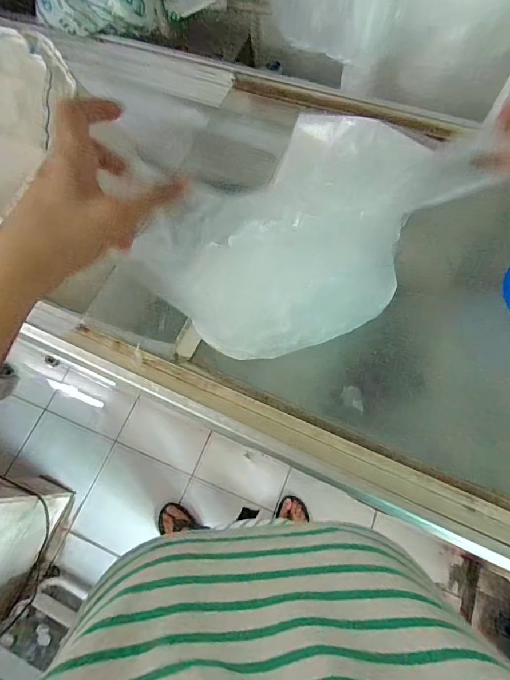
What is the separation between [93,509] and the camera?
4.858 feet

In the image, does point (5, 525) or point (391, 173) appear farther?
point (5, 525)

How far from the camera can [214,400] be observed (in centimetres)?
55.9

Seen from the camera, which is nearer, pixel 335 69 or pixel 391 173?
pixel 391 173

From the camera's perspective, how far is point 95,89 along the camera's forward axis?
3.126 feet

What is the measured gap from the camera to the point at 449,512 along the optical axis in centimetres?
49.1

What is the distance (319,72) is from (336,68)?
38 mm

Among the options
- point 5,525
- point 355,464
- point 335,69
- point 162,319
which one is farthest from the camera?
point 5,525

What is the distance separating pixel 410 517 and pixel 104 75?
1129mm

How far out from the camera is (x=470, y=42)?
69.9 centimetres

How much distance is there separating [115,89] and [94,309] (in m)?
0.661

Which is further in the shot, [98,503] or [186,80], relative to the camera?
[98,503]

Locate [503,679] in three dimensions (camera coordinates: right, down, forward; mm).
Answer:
(105, 143, 171)

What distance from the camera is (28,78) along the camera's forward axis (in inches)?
31.37

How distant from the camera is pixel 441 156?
0.563 metres

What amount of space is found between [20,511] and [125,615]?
1.199 metres

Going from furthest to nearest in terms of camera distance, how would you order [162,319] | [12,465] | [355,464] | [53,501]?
[12,465] > [53,501] > [162,319] > [355,464]

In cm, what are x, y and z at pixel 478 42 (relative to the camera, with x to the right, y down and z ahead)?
(41.7, -55.7, 69.1)

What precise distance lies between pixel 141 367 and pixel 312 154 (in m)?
0.455

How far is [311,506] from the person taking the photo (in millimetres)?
1488

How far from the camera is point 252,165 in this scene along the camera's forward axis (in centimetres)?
107.2

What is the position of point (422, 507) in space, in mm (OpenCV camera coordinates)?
(213, 212, 505)

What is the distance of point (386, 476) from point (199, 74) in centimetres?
88.8
